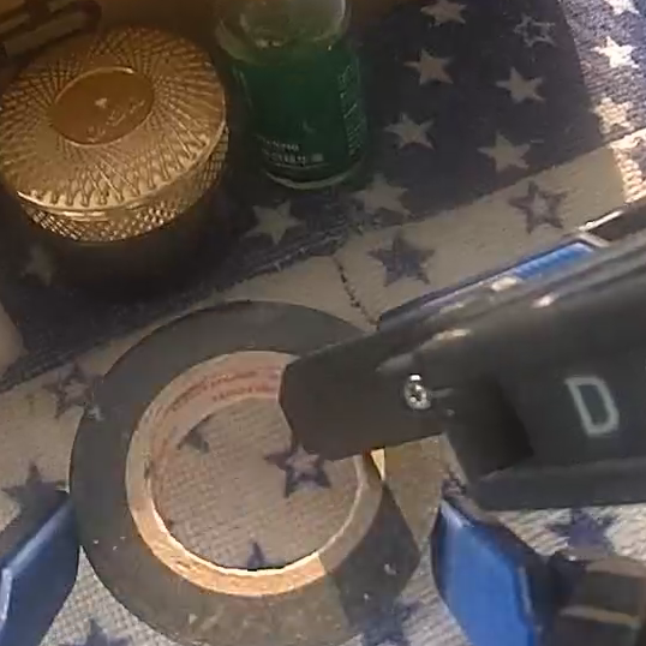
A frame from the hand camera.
Query: Scanning sideways across the image, starting from which edge, right or left, would the gold lid turn up later?
Result: right
Query: In a horizontally flipped print of this photo, which half, right or left, should you tell a friend to check for the gold lid?
Result: right
